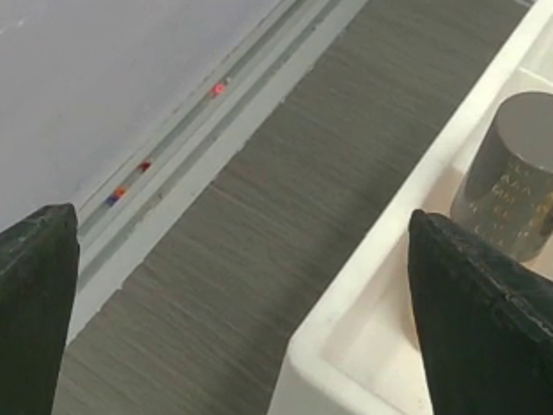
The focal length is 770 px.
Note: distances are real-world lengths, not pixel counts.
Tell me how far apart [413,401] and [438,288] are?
0.170 metres

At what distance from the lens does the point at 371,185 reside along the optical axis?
0.583m

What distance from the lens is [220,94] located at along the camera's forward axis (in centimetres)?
65.8

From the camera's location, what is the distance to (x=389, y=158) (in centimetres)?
59.9

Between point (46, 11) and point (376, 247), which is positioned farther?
point (46, 11)

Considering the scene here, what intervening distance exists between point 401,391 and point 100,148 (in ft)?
1.182

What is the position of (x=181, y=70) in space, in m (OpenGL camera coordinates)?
(-0.079, 0.115, -0.628)

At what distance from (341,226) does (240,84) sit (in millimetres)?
180

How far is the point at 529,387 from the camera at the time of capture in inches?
3.47

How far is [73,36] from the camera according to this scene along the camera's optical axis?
0.471 meters

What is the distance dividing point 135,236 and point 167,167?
0.078m

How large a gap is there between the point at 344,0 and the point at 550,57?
0.385 metres

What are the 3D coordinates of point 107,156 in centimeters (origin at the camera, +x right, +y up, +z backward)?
(-13.3, 4.0, -59.6)

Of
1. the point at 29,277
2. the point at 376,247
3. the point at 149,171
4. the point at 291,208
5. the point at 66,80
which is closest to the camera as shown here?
the point at 29,277

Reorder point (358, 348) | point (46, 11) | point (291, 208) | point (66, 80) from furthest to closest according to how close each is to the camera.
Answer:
point (291, 208) → point (66, 80) → point (46, 11) → point (358, 348)

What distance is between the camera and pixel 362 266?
0.243 m

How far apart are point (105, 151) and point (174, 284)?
0.428ft

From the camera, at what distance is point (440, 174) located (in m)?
0.264

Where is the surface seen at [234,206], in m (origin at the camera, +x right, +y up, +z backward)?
(-0.031, 0.002, -0.563)

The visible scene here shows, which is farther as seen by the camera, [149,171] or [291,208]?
[149,171]

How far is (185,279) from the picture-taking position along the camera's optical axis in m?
0.528

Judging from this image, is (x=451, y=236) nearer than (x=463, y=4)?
Yes

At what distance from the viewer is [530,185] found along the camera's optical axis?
207mm
